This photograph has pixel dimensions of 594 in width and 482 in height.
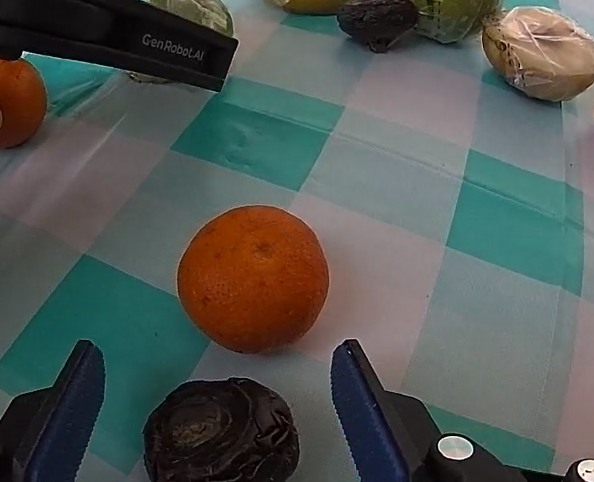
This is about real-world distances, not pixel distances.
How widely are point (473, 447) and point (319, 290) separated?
0.061 meters

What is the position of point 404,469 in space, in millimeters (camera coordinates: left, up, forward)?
(-19, -38, 75)

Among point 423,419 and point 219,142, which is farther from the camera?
point 219,142

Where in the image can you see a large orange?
[254,288]

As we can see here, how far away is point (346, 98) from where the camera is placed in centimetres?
21.2

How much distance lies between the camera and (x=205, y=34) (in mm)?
138

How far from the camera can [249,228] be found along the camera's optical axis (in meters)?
0.126

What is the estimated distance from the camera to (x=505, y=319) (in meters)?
0.150

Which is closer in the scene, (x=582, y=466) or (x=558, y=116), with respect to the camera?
(x=582, y=466)

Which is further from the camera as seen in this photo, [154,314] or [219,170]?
[219,170]

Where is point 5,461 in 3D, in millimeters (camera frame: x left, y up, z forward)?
(48, -38, 66)

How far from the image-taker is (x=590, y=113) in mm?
223

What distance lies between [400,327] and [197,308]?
2.50 inches

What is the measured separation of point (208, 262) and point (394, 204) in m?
0.082

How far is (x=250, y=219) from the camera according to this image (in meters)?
0.128

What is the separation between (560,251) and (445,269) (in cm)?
5.1

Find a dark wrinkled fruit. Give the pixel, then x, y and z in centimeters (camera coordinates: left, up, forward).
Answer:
(223, 442), at (1.5, -4.5, 10.1)

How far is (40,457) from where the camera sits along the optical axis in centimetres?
6.9

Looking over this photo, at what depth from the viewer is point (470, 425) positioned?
0.129 meters
